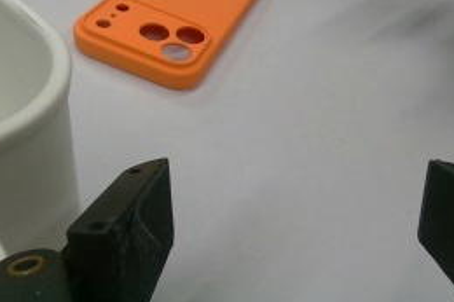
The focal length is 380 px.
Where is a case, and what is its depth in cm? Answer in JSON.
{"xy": [173, 18], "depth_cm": 22.9}
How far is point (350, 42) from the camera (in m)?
0.286
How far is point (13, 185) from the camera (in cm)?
6.8
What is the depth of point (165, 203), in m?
0.097
